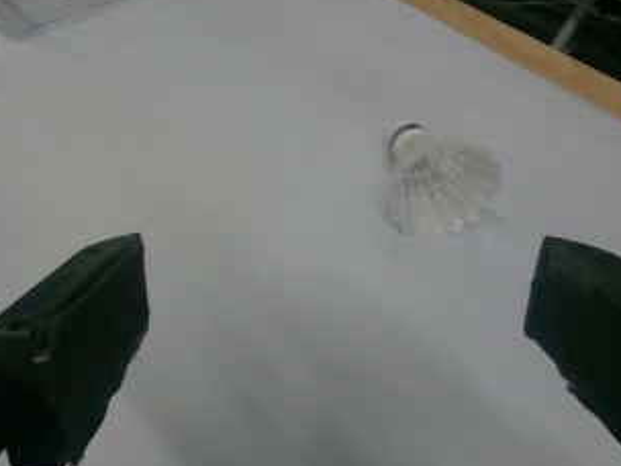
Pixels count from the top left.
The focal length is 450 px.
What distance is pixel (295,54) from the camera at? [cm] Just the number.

36.1

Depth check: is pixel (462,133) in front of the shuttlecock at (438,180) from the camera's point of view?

No

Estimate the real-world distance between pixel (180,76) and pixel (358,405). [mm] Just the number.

257

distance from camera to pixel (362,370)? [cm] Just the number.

21.7

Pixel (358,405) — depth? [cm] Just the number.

20.8

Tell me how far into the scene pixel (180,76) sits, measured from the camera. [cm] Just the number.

32.4

